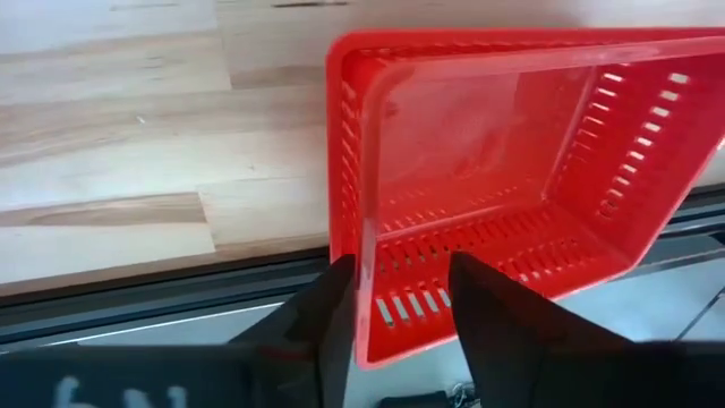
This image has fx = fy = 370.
range to the spot at <9, 154>: 0.152 meters
range to the spot at <253, 239>: 0.209 meters
range to the spot at <426, 277>: 0.183 meters
range to the spot at <339, 290>: 0.080 meters
range to the spot at <159, 22>: 0.136 meters
range to the spot at <266, 76>: 0.157 meters
